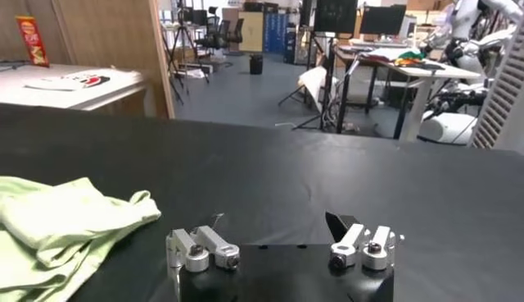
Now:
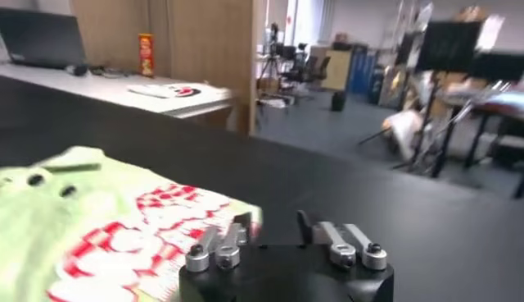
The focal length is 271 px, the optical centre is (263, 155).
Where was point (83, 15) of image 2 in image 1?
out of view
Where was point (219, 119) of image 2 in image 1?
[134, 100]
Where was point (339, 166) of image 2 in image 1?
[235, 133]
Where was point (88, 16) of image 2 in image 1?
out of view
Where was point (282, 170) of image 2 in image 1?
[191, 143]
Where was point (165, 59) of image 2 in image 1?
[58, 44]
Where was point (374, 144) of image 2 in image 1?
[292, 101]
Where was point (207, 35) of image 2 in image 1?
[102, 14]
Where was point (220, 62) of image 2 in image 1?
[124, 42]
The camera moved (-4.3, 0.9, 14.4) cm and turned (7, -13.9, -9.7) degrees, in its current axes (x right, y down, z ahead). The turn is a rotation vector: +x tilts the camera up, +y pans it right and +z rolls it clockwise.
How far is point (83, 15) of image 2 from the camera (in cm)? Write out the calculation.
Match in image 1: out of view, so can't triangulate
Depth ≈ 152.0 cm
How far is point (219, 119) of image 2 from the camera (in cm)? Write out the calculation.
Match in image 1: (134, 100)
Lens distortion: small
Corrected for the turn = (134, 100) rotated by (-7, 13.9, 9.7) degrees = (216, 123)
Parallax in y = 123 - 119 = 4 px, too small to triangulate
Depth ≈ 123.2 cm
